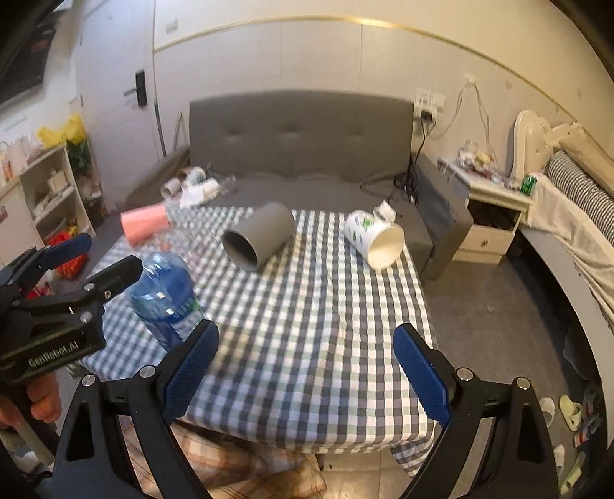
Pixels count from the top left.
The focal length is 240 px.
If the blue soda bottle at (x=163, y=297) were shoved to the left across the picture, would it head toward the edge or the middle?
=> the edge
If the arm must stay on the far side of the grey cup at (x=256, y=238) from the white printed paper cup at (x=378, y=240), which side of the grey cup at (x=256, y=238) should it be on, left or right?
=> left
In a nearest-first ordering of the grey cup at (x=256, y=238) and the blue soda bottle at (x=163, y=297) by distance from the camera, would placing the blue soda bottle at (x=163, y=297) second be correct or wrong?
=> wrong
Starting at the middle of the photo, does the path to the blue soda bottle at (x=163, y=297) head towards or away from the right border?
=> away from
Would the camera flash's light be weaker by the time it reached the blue soda bottle at (x=163, y=297) than at the white printed paper cup at (x=378, y=240)?
=> no
